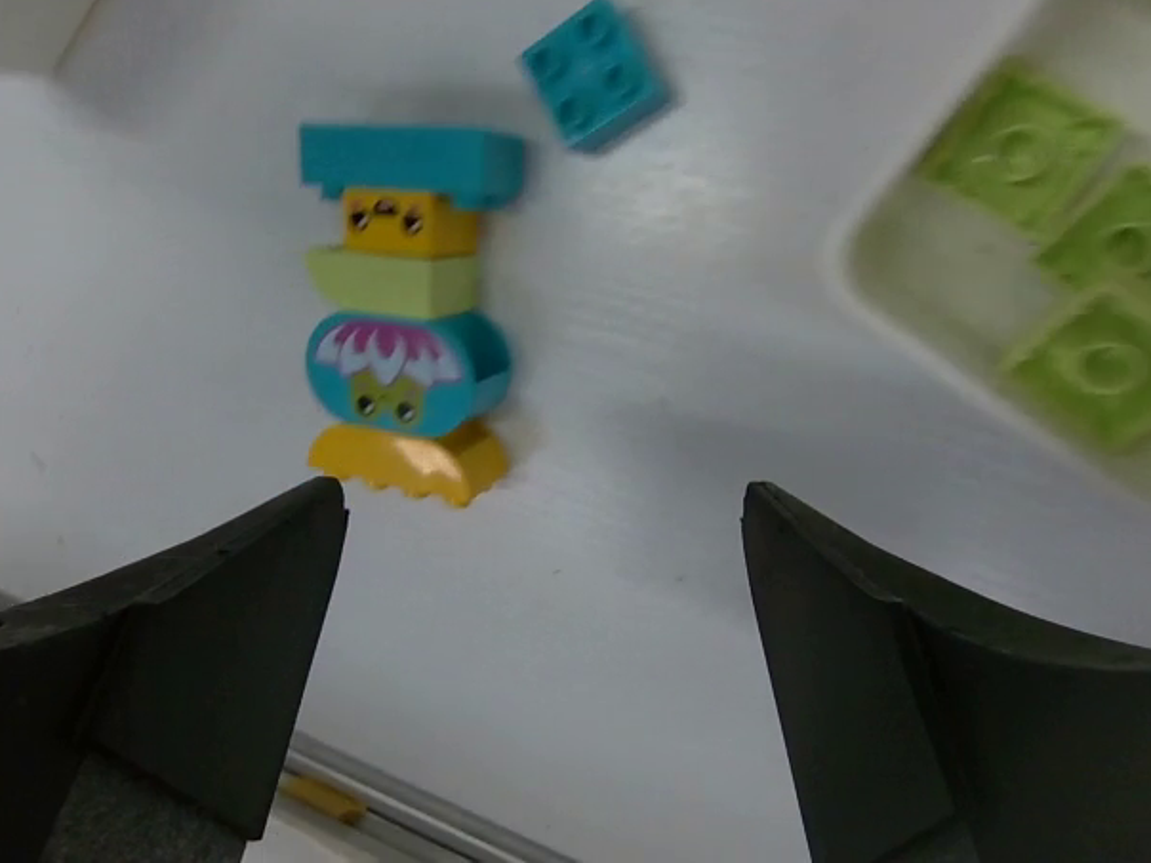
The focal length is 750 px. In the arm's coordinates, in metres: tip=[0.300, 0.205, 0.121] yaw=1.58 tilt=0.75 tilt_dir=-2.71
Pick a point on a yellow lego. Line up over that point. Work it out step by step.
Yellow lego: at (393, 223)
Where the gripper would land: (666, 399)
Error right in the picture: about -0.078 m
Error up in the picture: about 0.056 m
Picture right, in the arm's axes = (cos(yaw), sin(yaw)) = (cos(1.58), sin(1.58)) = (-0.009, 1.000)
Picture up, in the arm's axes = (-sin(yaw), cos(yaw)) = (-1.000, -0.009)
Move = error right * picture right + error up * picture up = -0.078 * (-0.009, 1.000) + 0.056 * (-1.000, -0.009) = (-0.055, -0.079) m
New position = tip + move = (0.300, 0.205) + (-0.055, -0.079) = (0.245, 0.126) m
Length of the move = sqrt((-0.055)^2 + (-0.079)^2) = 0.096 m
Already lined up (within 0.02 m)? 0.096 >= 0.02, so no
